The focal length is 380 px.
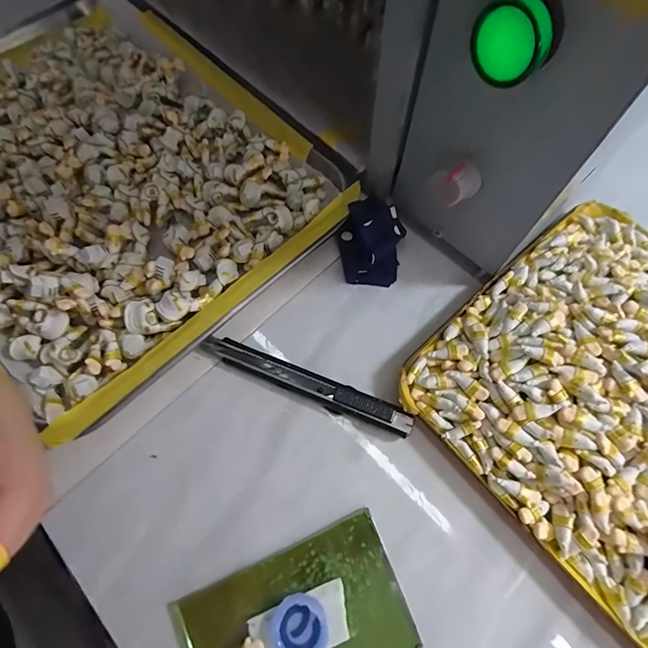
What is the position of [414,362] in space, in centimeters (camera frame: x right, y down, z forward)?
(5.3, 2.3, 22.6)

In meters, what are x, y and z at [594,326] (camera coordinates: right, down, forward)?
(0.148, 0.001, 0.210)

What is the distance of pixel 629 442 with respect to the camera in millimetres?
187

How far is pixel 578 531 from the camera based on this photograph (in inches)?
7.35

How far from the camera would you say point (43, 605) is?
293mm

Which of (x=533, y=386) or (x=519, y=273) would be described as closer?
(x=533, y=386)

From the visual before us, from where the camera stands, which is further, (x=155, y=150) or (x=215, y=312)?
(x=155, y=150)

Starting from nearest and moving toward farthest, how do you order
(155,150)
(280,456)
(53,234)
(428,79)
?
(428,79) < (280,456) < (53,234) < (155,150)

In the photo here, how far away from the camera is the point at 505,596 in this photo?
191 mm

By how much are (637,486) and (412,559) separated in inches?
4.59

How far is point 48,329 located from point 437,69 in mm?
252

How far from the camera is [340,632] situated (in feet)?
0.594

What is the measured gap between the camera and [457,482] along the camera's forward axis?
0.211m

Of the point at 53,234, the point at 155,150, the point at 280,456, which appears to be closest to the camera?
the point at 280,456

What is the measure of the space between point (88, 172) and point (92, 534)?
0.236m

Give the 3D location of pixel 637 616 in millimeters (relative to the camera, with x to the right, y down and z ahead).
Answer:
(146, 136, 178)

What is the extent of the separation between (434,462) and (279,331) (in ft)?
0.400

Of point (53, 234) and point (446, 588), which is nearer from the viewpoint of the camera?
point (446, 588)

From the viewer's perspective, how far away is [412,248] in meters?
0.263

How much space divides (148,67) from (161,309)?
23.8 centimetres

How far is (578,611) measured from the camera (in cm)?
18.8

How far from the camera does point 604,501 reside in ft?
0.600

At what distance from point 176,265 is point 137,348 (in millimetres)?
60
